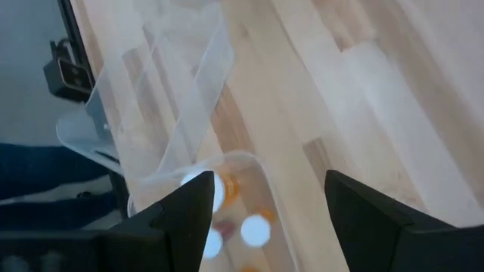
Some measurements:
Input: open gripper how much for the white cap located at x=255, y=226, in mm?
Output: Roughly 27 mm.
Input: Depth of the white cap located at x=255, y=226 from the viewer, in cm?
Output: 22 cm from the camera.
